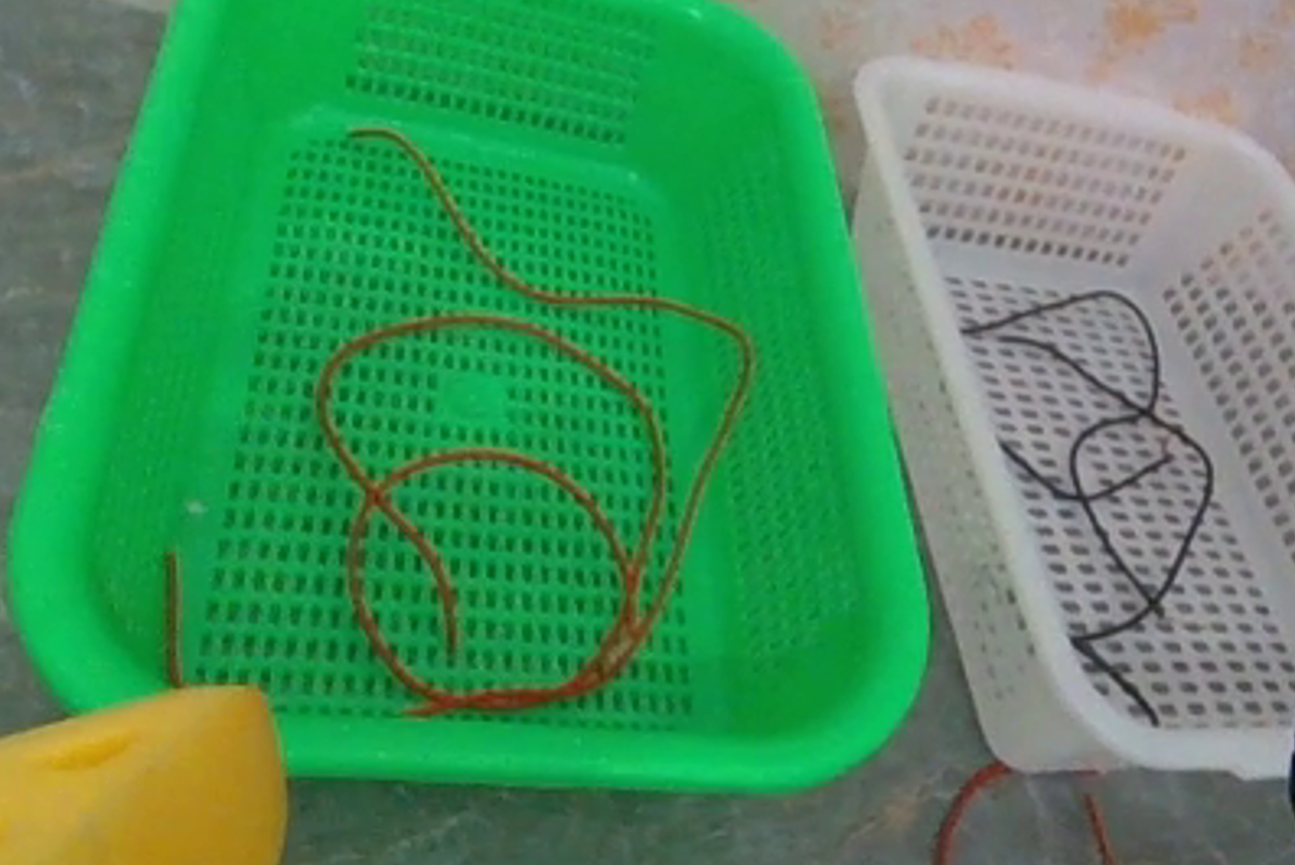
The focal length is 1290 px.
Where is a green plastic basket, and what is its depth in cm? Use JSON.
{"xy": [627, 141], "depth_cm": 63.2}
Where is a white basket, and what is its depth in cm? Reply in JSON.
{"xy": [1019, 190], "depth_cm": 68.2}
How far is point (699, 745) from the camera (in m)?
0.356
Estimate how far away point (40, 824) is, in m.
0.071
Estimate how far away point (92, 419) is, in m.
0.353
